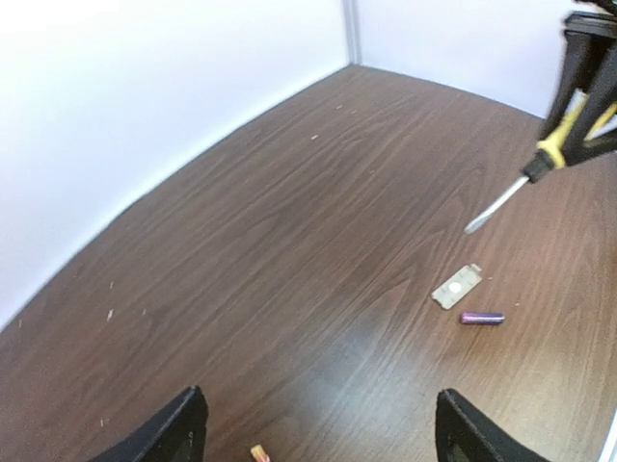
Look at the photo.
(1) the depth at pixel (366, 432)? In meters, please.
Solution: 0.240 meters
(2) What is the distance between pixel (366, 432) and pixel (553, 410), measured point to point? In meters, please.
Solution: 0.177 meters
(3) please estimate depth for pixel (196, 189)
In meters, please.
Solution: 0.488 meters
(4) the depth at pixel (553, 410)? In meters, please.
Solution: 0.215 meters
